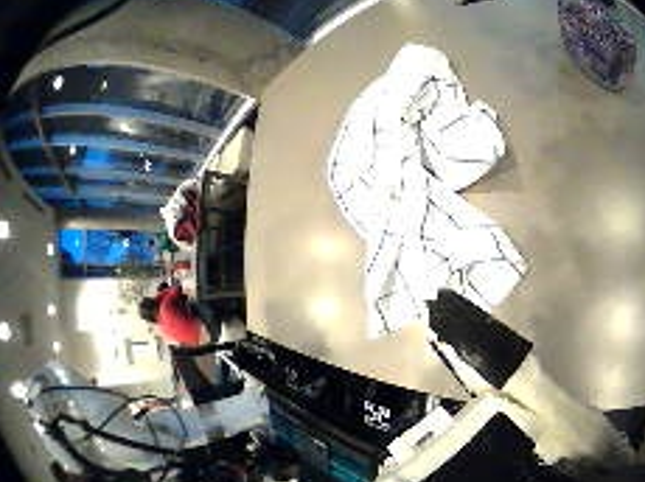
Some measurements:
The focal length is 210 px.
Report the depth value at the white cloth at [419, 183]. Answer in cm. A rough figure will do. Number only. 24
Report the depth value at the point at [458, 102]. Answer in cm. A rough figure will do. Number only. 23
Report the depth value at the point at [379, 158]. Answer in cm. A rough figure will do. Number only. 27
